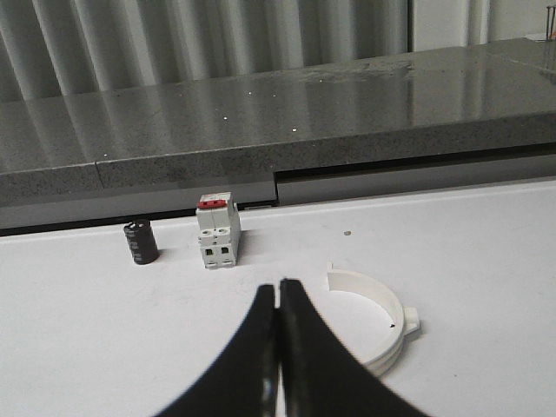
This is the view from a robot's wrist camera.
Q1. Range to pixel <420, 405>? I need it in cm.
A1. 29.7 cm

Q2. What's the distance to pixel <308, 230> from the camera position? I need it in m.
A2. 0.532 m

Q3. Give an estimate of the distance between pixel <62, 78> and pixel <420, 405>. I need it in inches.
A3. 44.2 in

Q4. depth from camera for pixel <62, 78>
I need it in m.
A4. 1.103 m

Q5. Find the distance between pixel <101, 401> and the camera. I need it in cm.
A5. 33.6 cm

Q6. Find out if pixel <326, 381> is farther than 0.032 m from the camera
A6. yes

